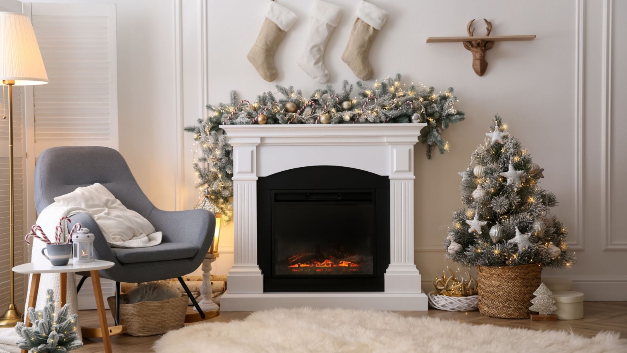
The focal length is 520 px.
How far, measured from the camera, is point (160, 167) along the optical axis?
146 inches

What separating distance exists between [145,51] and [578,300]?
128 inches

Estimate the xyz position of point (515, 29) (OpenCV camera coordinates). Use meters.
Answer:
(1.42, -1.03, 3.65)

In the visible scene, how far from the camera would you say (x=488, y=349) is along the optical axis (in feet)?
7.36

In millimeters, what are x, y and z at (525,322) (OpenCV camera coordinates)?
(1206, 830, 2953)

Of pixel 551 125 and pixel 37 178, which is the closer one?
pixel 37 178

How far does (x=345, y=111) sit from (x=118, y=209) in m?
1.53

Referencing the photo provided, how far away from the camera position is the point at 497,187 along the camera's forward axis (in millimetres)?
3096

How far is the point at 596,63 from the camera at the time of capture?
3646 mm

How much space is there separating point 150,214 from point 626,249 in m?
3.23

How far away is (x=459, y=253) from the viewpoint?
3201 millimetres

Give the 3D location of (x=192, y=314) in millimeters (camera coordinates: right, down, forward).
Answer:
(-718, 817, 3076)

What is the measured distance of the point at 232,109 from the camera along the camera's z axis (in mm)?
3543

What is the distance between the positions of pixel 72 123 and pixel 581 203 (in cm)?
352

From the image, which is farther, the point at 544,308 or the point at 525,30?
the point at 525,30

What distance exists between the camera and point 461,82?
3.67 metres

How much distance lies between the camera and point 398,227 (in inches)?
133

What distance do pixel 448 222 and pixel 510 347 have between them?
148 centimetres

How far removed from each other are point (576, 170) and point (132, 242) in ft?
9.75

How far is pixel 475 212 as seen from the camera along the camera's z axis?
313 cm

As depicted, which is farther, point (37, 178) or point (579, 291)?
point (579, 291)
